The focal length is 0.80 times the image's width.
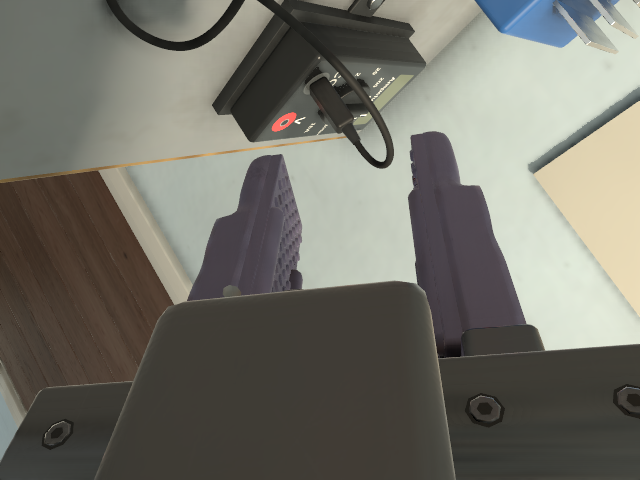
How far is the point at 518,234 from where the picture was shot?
0.440 metres

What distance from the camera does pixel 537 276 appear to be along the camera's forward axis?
43.8cm

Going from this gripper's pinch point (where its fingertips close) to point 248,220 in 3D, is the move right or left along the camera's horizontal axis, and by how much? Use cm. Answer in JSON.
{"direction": "left", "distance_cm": 2.7}

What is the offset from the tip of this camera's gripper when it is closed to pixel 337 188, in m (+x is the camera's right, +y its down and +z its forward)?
(0.009, -0.037, 0.387)

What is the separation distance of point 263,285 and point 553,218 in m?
0.372

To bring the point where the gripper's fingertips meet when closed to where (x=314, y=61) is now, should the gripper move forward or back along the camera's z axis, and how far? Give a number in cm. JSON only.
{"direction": "forward", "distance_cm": 10.4}

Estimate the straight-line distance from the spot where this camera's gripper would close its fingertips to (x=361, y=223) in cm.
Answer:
38.0

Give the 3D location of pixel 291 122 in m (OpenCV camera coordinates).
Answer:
(-0.017, -0.070, 0.307)

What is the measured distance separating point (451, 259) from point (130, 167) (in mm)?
739

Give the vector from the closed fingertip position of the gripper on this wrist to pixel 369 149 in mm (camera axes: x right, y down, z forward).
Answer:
(39, -72, 352)

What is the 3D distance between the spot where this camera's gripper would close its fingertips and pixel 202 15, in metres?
0.132

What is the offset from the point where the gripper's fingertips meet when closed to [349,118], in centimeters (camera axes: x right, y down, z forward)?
(0.6, -4.7, 11.4)

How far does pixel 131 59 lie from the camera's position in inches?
9.21

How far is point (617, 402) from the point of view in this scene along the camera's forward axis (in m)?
0.063

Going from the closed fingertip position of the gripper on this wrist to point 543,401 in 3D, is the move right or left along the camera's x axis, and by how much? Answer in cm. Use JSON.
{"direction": "right", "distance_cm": 1.8}

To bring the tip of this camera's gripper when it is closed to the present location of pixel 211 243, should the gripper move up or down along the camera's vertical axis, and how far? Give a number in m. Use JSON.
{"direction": "down", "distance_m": 0.018}

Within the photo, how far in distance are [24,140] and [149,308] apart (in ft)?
2.028

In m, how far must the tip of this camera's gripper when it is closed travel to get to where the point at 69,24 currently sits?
0.132

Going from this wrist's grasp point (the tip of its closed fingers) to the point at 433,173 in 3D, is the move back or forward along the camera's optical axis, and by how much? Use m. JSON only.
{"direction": "back", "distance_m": 0.030}

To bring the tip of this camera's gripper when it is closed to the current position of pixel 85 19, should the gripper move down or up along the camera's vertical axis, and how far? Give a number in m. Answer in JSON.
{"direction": "up", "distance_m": 0.069}
